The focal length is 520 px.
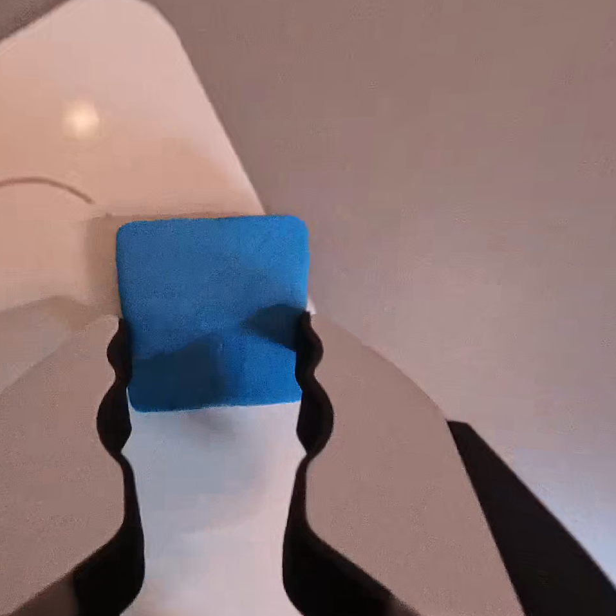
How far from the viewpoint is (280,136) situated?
0.509ft

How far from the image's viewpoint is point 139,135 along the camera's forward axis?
144 mm

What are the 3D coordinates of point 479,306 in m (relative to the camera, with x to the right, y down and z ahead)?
(0.051, 0.001, 0.176)

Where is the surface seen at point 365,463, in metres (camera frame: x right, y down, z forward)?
(0.008, 0.026, 0.085)

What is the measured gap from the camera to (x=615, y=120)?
0.18 m

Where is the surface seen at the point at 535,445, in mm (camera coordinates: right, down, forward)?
(73, 47, 186)

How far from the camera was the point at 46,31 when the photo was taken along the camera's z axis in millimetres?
136

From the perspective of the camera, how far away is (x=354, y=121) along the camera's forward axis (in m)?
0.16

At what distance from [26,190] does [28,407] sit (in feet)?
0.26

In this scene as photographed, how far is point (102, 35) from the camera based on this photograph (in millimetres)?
140

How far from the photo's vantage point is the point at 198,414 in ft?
0.51

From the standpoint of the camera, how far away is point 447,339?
0.572 ft

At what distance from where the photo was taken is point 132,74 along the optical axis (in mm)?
143
